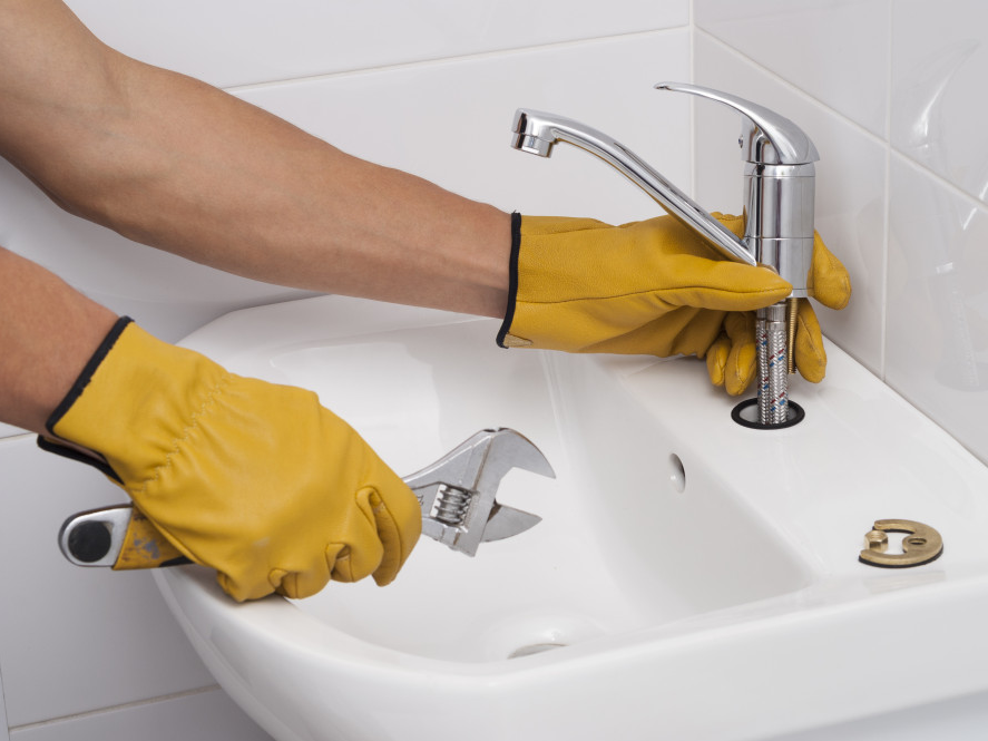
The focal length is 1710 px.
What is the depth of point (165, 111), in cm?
114.9
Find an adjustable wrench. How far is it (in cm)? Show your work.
Location: (433, 486)
Edge pixels: (61, 547), (554, 476)
Size in the image = √((554 - 61)² + (547 - 476)²) = 498 px
Physical size ≈ 31.8 cm
Distance from the camera = focal length × physical size / size in the image = 1710 × 31.8 / 498 = 109.2 cm
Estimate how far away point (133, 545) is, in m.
0.904
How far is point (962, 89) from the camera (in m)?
0.951
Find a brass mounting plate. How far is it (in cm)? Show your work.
Location: (910, 544)
Edge pixels: (861, 551), (942, 542)
Size in the image = √((942 - 861)² + (551 - 542)²) = 81 px
Physical size ≈ 4.4 cm
Distance from the camera = focal length × physical size / size in the image = 1710 × 4.4 / 81 = 92.9 cm
